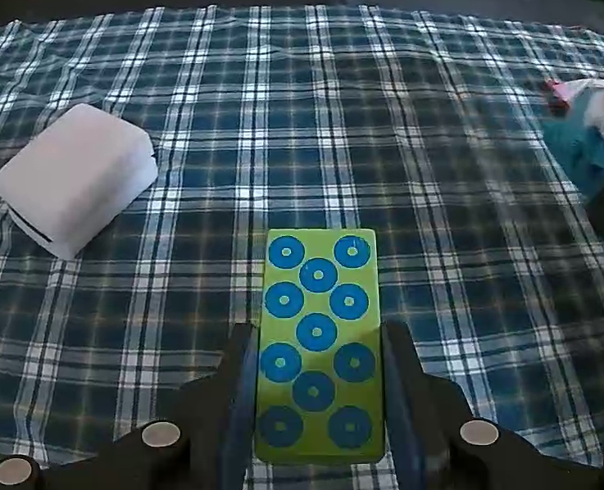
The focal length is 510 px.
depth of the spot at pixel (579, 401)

162 mm

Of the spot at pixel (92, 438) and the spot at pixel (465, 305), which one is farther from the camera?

The spot at pixel (465, 305)

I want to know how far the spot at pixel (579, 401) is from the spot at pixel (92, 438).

173 mm

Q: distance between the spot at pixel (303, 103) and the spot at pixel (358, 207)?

76 mm

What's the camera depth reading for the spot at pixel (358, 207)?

217 mm

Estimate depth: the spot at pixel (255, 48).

291 mm

